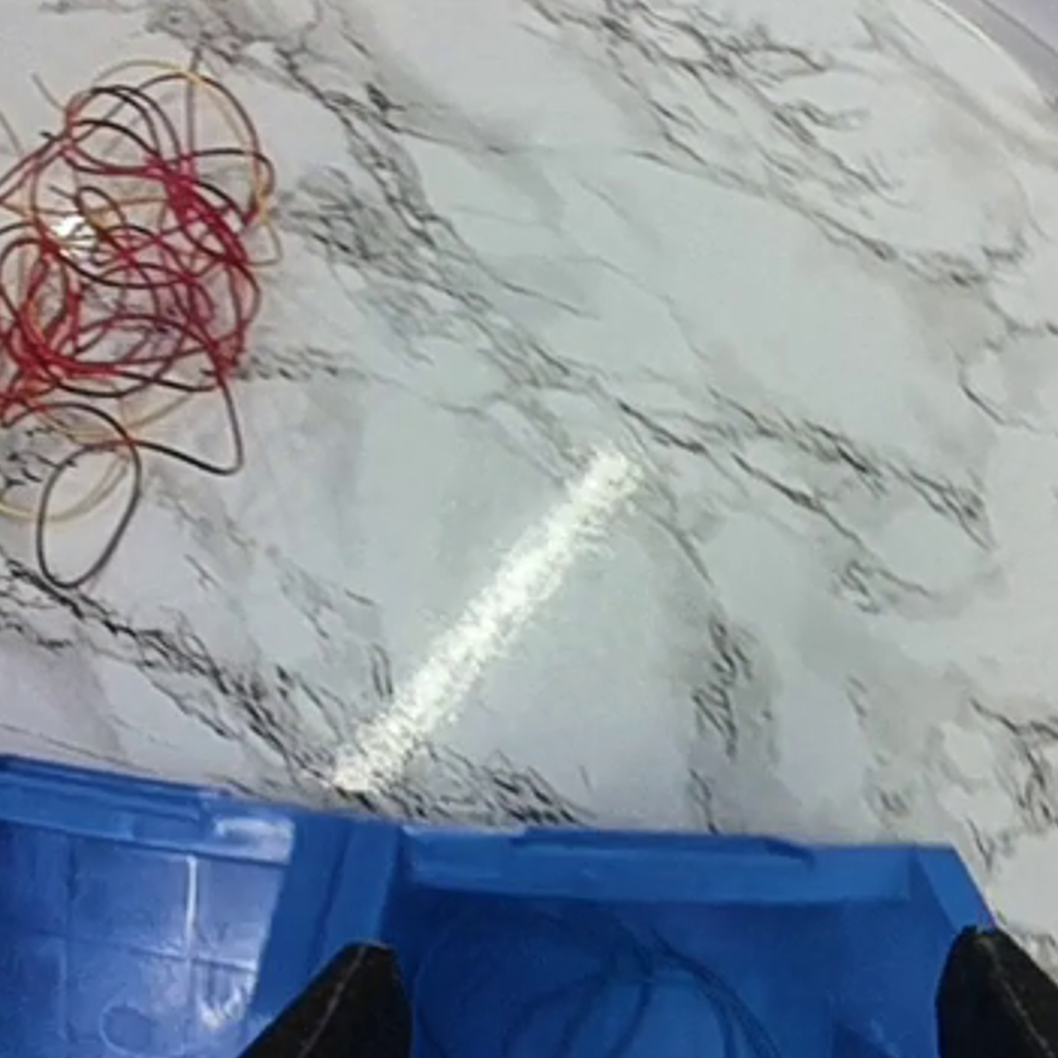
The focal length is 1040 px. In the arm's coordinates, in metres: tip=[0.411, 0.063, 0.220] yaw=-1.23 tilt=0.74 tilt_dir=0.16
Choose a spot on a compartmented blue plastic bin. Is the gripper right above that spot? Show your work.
Compartmented blue plastic bin: pixel (1, 966)
Going straight down, the gripper lands at: (573, 855)
Error right in the picture: about -0.177 m
Error up in the picture: about -0.052 m
Picture right, in the arm's axes = (cos(yaw), sin(yaw)) = (cos(-1.23), sin(-1.23)) = (0.334, -0.942)
Picture up, in the arm's axes = (-sin(yaw), cos(yaw)) = (0.942, 0.334)
Move = error right * picture right + error up * picture up = -0.177 * (0.334, -0.942) + (-0.052) * (0.942, 0.334) = (-0.108, 0.149) m
Target = tip + move = (0.411, 0.063) + (-0.108, 0.149) = (0.303, 0.212) m
Distance to move = sqrt((-0.108)^2 + 0.149^2) = 0.184 m
Lined up (within 0.02 m)? 0.184 >= 0.02, so no
